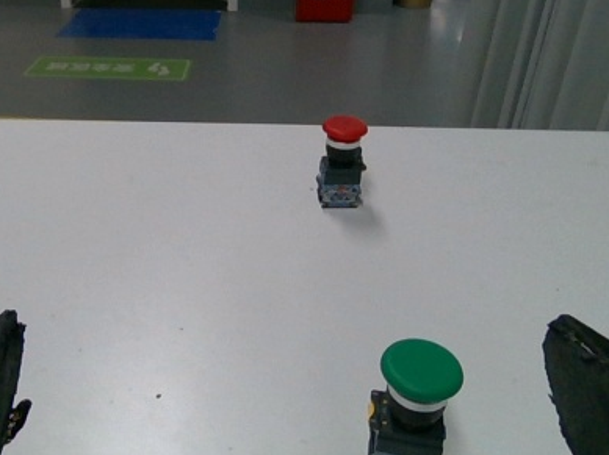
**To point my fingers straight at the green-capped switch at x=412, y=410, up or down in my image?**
down

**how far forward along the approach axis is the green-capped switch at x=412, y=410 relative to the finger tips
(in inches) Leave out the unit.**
4.7

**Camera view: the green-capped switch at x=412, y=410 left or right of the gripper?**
right

